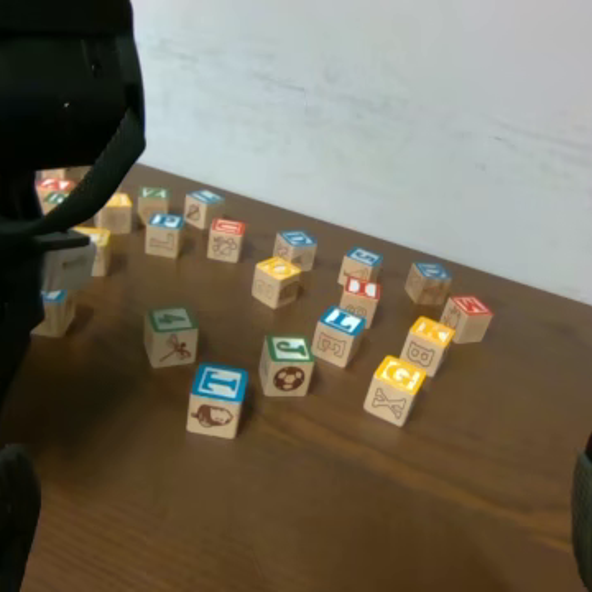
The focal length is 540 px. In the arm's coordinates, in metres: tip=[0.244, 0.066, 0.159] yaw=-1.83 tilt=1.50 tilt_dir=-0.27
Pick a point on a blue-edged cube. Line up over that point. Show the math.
Blue-edged cube: at (217, 388)
Spot straight below the gripper: below the image
Gap right in the image ≈ -0.027 m
Gap up in the image ≈ 0.183 m
Image right, in the arm's axes = (cos(yaw), sin(yaw)) = (cos(-1.83), sin(-1.83)) = (-0.256, -0.967)
Image up, in the arm's axes = (-sin(yaw), cos(yaw)) = (0.967, -0.256)
Move = gap right × image right + gap up × image up = -0.027 × (-0.256, -0.967) + 0.183 × (0.967, -0.256) = (0.184, -0.021) m
Goal = tip + move = (0.244, 0.066) + (0.184, -0.021) = (0.428, 0.045) m
Length of the move = √(0.184² + (-0.021)²) = 0.185 m
Lined up before the move (within 0.02 m)? 0.185 ≥ 0.02, so no
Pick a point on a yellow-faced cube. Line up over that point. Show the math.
Yellow-faced cube: at (397, 380)
Spot straight below the gripper: below the image
Gap right in the image ≈ 0.089 m
Gap up in the image ≈ 0.220 m
Image right, in the arm's axes = (cos(yaw), sin(yaw)) = (cos(-1.83), sin(-1.83)) = (-0.256, -0.967)
Image up, in the arm's axes = (-sin(yaw), cos(yaw)) = (0.967, -0.256)
Move = gap right × image right + gap up × image up = 0.089 × (-0.256, -0.967) + 0.220 × (0.967, -0.256) = (0.190, -0.142) m
Goal = tip + move = (0.244, 0.066) + (0.190, -0.142) = (0.434, -0.076) m
Length of the move = √(0.190² + (-0.142)²) = 0.237 m
Lined up before the move (within 0.02 m)? 0.237 ≥ 0.02, so no
